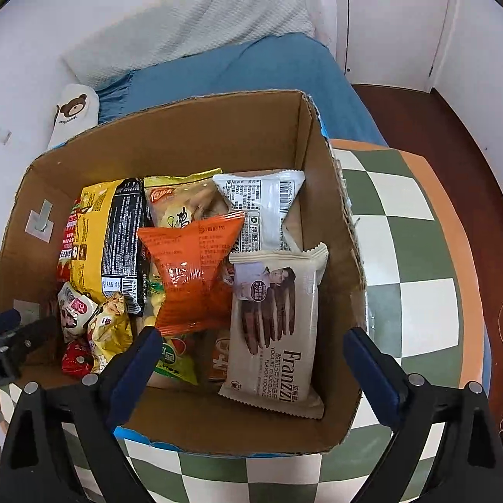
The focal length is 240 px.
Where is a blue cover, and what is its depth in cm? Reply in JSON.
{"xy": [287, 62], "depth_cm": 79.0}
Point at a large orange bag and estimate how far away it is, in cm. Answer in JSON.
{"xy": [188, 255], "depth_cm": 16.4}
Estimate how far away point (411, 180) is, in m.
0.258
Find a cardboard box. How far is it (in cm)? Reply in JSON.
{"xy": [267, 130], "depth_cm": 19.5}
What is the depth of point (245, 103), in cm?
16.7
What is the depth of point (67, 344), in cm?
20.4
